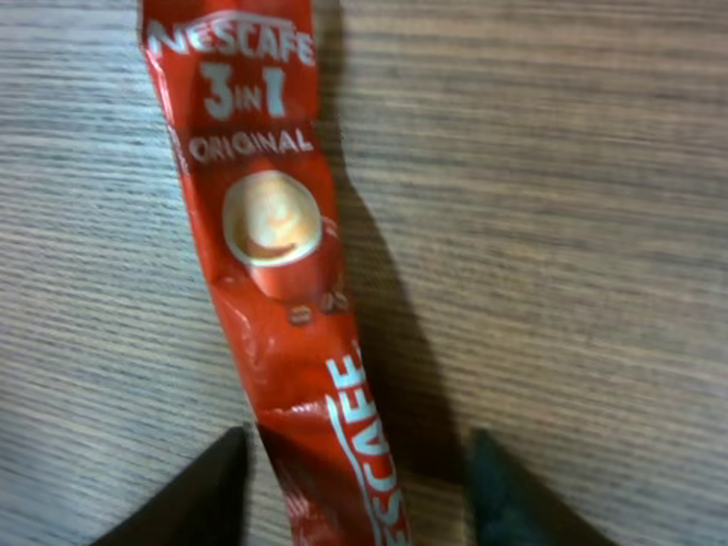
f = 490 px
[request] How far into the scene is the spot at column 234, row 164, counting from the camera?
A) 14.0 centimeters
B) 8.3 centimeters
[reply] B) 8.3 centimeters
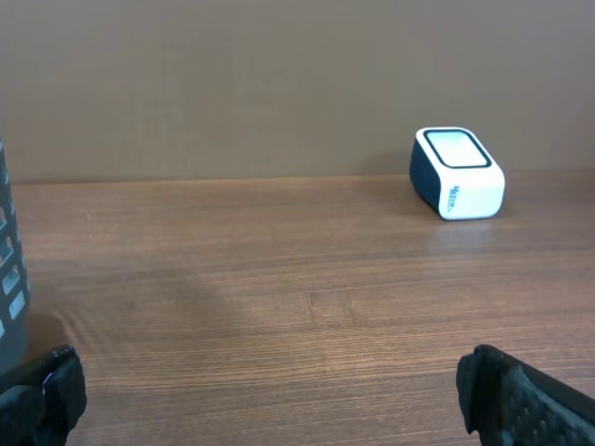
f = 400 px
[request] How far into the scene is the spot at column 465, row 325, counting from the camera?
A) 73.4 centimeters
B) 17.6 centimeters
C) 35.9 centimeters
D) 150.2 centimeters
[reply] C) 35.9 centimeters
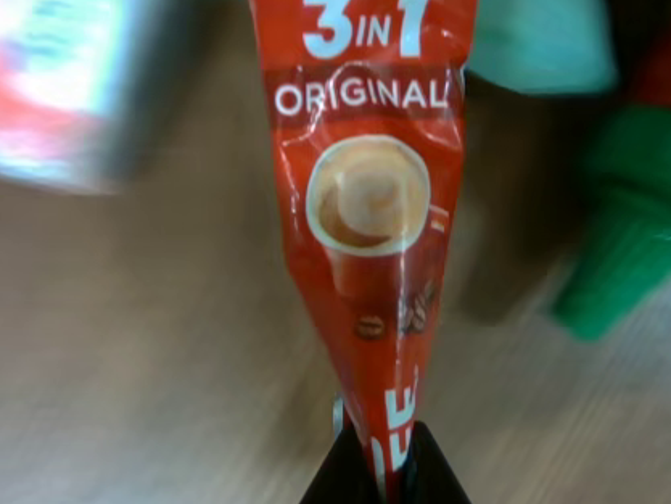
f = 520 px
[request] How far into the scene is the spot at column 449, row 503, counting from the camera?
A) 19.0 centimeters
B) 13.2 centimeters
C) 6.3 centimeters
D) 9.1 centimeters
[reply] C) 6.3 centimeters
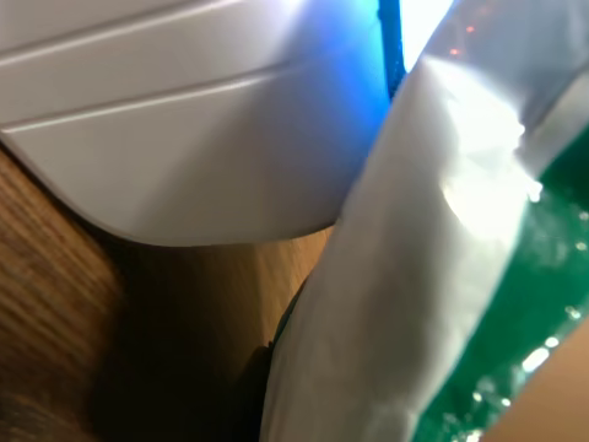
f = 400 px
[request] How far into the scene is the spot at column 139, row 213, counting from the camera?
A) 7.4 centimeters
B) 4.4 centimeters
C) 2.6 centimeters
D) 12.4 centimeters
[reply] A) 7.4 centimeters
